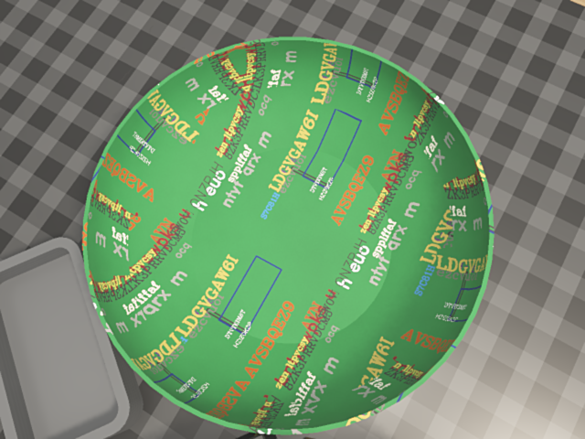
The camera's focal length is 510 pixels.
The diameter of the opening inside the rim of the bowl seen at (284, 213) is 7.3 in.
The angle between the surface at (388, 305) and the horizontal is 31 deg.
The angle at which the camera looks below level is 74 deg.
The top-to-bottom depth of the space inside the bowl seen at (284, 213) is 2.1 in.
